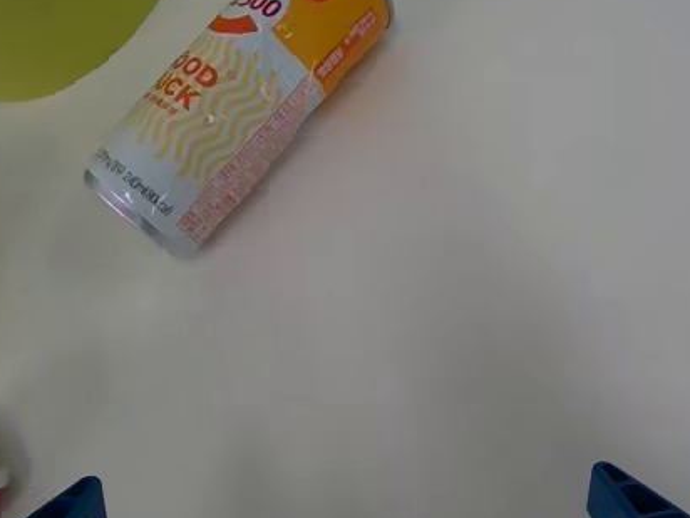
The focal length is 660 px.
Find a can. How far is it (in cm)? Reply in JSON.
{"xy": [216, 119], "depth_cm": 23.7}
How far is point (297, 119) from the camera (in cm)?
25.5
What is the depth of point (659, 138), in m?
0.227
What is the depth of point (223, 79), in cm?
23.6
